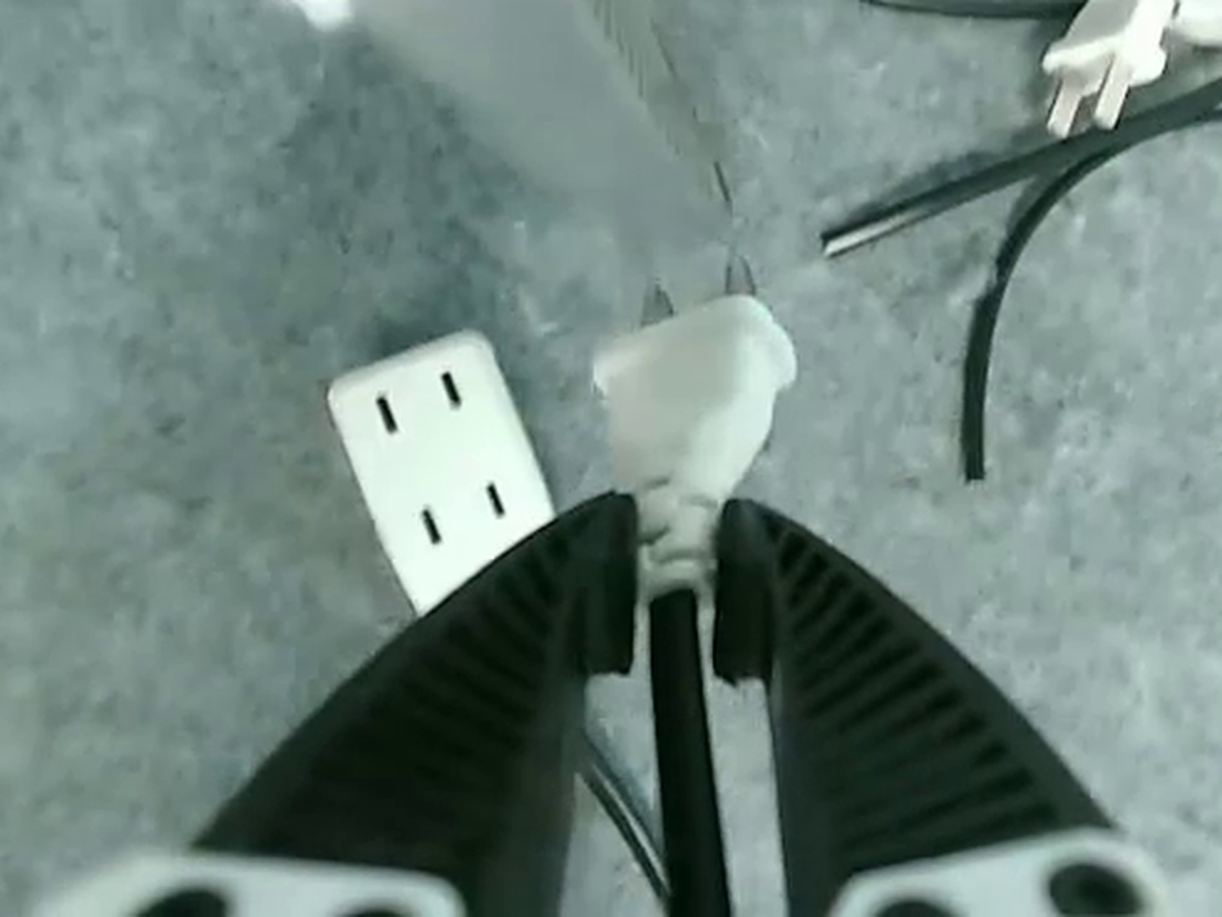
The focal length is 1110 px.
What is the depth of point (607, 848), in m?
0.215
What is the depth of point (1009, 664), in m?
0.233
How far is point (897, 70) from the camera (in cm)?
24.7
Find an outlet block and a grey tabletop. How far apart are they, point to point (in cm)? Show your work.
Outlet block: pixel (433, 456), depth ≈ 20.0 cm
Grey tabletop: pixel (165, 219), depth ≈ 21.4 cm
Gap in the image plane ≈ 7.0 cm
Depth gap = 21.4 - 20.0 = 1.4 cm
Straight-line distance = sqrt(gap in the image plane^2 + depth gap^2) = sqrt(7.0^2 + 1.4^2) = 7.1 cm
